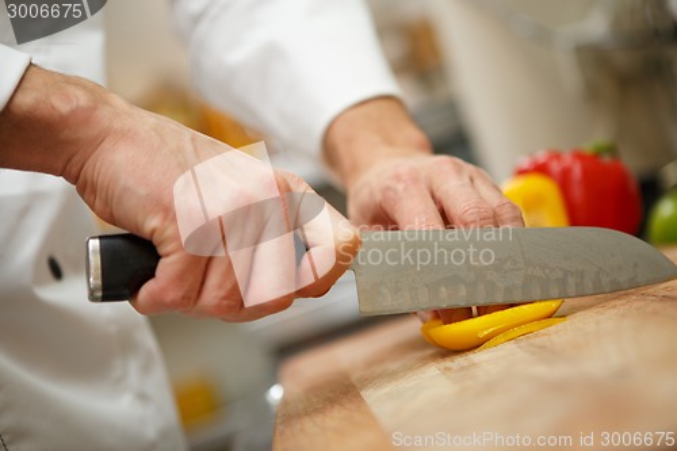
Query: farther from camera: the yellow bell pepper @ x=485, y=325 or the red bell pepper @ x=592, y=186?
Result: The red bell pepper is more distant.
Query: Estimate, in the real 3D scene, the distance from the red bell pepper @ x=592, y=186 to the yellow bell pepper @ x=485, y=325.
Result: That's roughly 13.0 inches.
